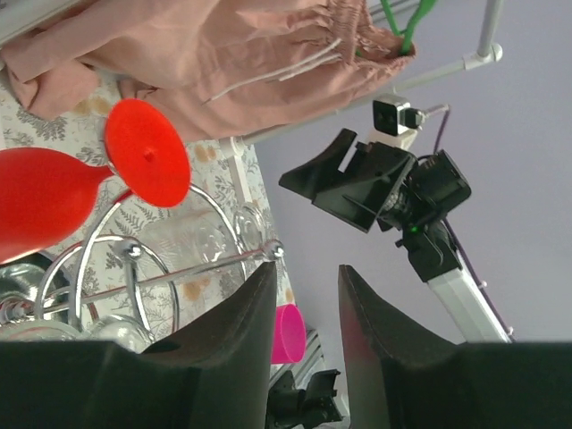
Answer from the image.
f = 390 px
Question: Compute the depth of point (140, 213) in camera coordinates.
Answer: Somewhere near 57.8 cm.

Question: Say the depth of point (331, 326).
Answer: 103.4 cm, roughly.

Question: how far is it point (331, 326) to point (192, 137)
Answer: Straight line: 62.2 cm.

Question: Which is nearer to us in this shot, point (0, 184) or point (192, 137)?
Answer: Point (0, 184) is closer to the camera.

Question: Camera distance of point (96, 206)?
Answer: 51.0 cm.

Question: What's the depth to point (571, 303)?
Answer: Close to 81.1 cm.

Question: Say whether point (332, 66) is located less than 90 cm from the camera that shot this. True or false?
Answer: True.

